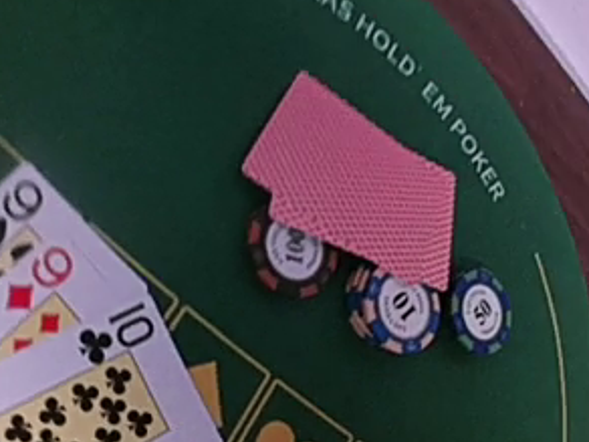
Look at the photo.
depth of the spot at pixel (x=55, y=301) 22.1 centimetres
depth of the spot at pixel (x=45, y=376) 21.3 centimetres
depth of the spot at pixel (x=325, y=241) 27.7 centimetres
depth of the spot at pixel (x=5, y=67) 22.8 centimetres
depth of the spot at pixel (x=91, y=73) 24.6 centimetres
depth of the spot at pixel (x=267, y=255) 26.1 centimetres
